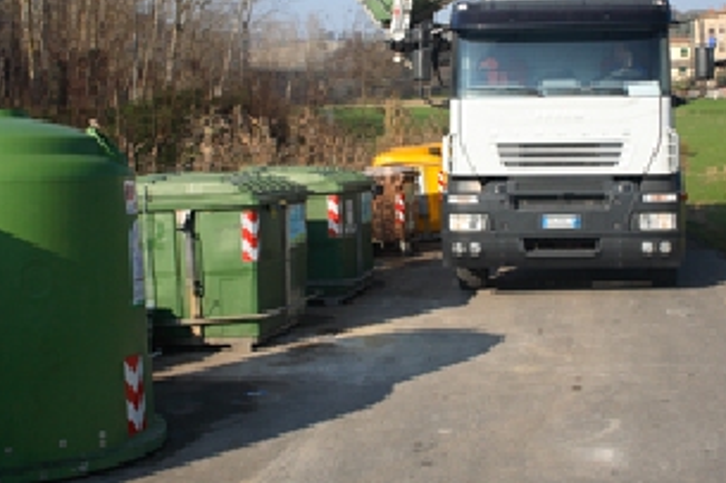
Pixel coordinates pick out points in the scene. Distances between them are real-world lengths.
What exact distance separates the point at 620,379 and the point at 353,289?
17.4ft

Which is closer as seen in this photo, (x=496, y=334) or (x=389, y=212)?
(x=496, y=334)

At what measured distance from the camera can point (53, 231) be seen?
6.84 metres

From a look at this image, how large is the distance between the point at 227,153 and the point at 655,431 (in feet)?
50.7

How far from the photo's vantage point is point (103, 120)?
25.5 metres

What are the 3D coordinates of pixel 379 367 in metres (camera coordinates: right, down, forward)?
(0.13, 1.00, 10.24)

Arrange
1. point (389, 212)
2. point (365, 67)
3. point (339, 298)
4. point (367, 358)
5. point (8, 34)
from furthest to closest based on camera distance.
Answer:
1. point (365, 67)
2. point (8, 34)
3. point (389, 212)
4. point (339, 298)
5. point (367, 358)

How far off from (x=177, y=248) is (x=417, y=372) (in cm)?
255

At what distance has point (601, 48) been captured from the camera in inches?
564

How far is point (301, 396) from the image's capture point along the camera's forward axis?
9.22 meters

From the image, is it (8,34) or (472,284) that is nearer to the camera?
(472,284)

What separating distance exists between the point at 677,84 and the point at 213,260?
21.0ft

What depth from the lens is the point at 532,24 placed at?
14226 mm

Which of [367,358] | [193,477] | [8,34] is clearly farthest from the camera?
[8,34]

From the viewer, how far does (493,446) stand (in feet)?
24.7

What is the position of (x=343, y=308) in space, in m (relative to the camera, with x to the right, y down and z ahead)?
(-0.20, 0.71, 13.83)

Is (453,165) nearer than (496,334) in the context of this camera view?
No

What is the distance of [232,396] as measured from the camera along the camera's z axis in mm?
9304

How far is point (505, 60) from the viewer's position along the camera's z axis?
1440 cm

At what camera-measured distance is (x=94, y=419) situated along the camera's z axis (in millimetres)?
7119

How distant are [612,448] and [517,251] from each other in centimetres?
675

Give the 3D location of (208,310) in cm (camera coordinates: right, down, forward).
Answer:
(-134, 59, 1126)

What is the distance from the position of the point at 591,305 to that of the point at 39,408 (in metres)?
8.00
